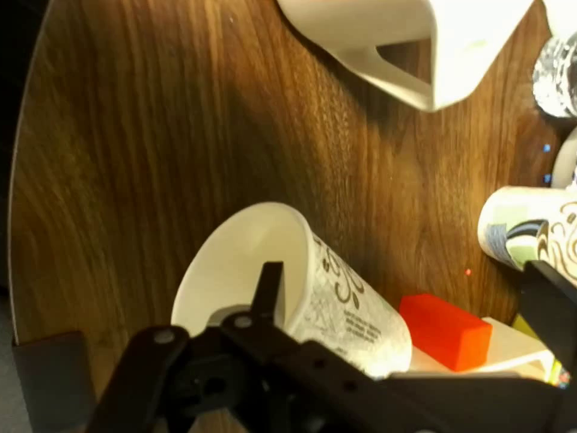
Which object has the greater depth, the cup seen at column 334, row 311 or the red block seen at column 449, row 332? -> The farther one is the red block.
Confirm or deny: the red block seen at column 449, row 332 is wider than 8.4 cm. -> No.
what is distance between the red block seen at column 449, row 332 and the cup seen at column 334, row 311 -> Around 13.2 cm.
